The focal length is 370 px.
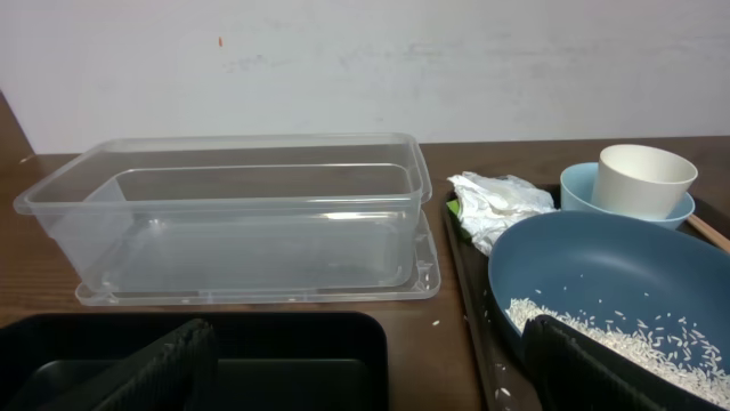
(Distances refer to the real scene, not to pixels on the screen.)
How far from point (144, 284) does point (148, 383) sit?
29.9 cm

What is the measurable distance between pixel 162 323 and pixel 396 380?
0.554ft

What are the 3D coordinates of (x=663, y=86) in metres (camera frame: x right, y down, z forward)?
(0.460, -0.187, 0.571)

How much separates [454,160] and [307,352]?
37.8 centimetres

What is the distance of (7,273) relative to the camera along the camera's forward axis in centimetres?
36.0

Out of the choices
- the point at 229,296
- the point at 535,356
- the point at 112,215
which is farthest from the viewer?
the point at 229,296

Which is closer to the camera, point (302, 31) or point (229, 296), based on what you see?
point (229, 296)

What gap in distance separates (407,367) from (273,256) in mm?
135

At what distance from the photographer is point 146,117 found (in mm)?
583

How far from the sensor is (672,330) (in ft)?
0.92

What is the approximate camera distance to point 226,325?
25.8 cm

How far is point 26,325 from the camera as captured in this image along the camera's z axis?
258 mm

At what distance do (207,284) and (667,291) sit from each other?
0.39 meters

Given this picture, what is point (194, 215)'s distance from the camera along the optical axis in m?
0.28

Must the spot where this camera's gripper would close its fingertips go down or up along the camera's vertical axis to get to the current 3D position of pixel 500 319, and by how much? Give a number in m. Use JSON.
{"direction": "down", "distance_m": 0.047}

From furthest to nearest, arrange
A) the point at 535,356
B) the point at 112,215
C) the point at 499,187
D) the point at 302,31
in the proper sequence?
the point at 302,31 → the point at 499,187 → the point at 112,215 → the point at 535,356

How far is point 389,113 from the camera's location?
58.7 cm

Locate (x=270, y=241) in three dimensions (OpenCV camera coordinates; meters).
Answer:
(-0.077, 0.028, 0.292)

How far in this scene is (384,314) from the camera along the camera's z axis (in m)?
0.31

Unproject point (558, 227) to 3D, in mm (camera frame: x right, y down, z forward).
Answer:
(175, 20, 339)

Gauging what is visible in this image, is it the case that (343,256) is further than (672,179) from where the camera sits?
No

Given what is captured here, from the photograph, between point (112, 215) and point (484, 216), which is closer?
point (112, 215)

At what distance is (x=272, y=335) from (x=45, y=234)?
1.117 feet

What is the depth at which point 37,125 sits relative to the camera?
23.07 inches

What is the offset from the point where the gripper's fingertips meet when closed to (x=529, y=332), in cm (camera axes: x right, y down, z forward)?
(4.3, -0.1, 0.0)

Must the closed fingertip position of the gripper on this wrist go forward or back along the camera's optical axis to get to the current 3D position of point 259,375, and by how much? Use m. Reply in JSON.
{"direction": "forward", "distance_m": 0.165}

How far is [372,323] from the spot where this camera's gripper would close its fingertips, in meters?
0.15
